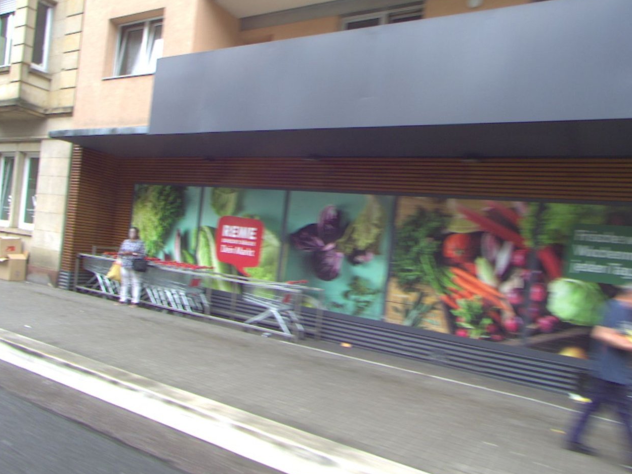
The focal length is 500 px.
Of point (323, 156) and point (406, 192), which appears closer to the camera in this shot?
point (406, 192)

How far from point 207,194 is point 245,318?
9.04 feet

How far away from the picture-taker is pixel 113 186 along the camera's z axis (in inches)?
466

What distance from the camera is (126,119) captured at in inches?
402

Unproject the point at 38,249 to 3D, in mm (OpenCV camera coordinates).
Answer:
(-6603, 295, 11600)

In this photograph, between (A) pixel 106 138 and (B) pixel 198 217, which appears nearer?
(A) pixel 106 138

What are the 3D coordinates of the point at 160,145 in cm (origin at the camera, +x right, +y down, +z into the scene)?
(-305, -171, 976)

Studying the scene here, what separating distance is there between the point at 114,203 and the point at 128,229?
0.73 m

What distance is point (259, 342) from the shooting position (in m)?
7.97

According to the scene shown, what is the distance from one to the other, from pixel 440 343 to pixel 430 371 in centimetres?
56

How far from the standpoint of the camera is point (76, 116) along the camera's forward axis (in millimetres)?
10991

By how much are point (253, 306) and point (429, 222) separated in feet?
12.4

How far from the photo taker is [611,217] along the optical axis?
6.92 meters

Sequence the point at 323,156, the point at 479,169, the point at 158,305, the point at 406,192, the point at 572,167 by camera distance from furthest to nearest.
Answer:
the point at 158,305 → the point at 323,156 → the point at 406,192 → the point at 479,169 → the point at 572,167

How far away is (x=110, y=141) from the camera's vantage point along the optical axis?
9998mm

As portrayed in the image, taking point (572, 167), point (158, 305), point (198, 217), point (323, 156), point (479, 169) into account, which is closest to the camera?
point (572, 167)

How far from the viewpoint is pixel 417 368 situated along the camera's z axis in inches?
301

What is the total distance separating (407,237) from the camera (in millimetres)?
8295

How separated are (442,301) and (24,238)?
10.1 metres

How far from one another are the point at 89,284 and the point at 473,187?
27.8ft

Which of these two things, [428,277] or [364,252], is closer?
[428,277]

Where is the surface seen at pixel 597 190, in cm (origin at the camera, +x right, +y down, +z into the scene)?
(383, -60, 702)

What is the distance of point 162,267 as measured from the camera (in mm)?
10038
